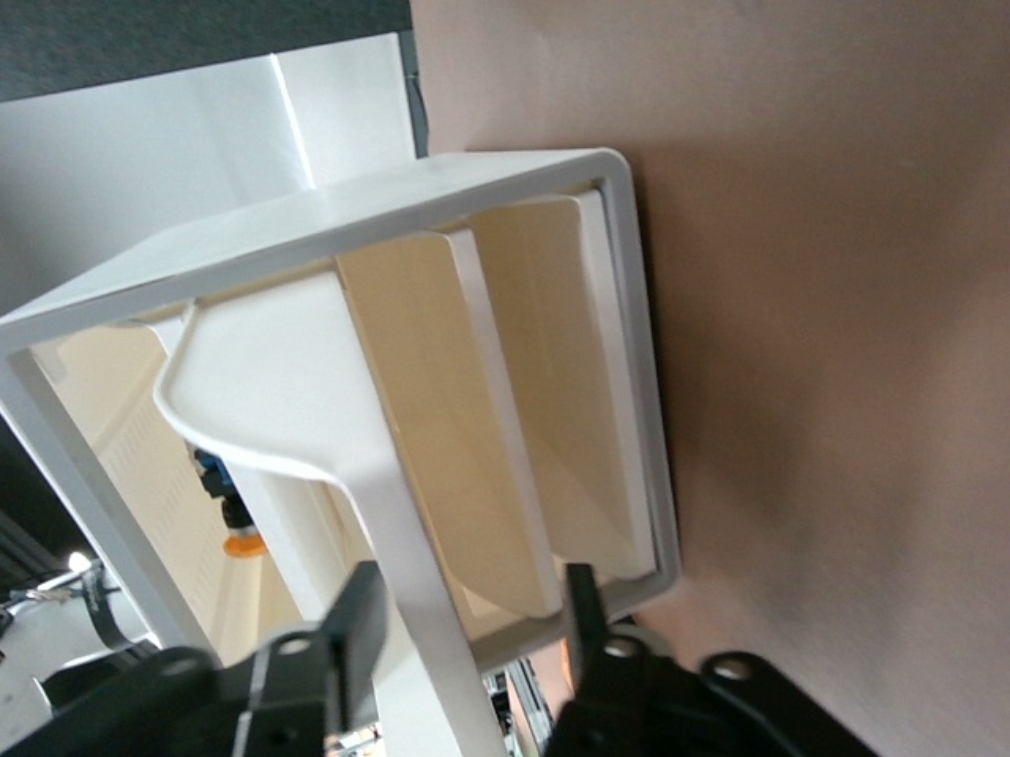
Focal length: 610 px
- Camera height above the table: 156 millimeters
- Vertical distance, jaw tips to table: 148 millimeters
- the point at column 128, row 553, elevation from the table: 282 millimeters
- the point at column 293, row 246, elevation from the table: 167 millimeters
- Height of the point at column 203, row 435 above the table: 203 millimeters
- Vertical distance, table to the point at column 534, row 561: 91 millimeters
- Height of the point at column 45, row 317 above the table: 269 millimeters
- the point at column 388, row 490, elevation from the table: 158 millimeters
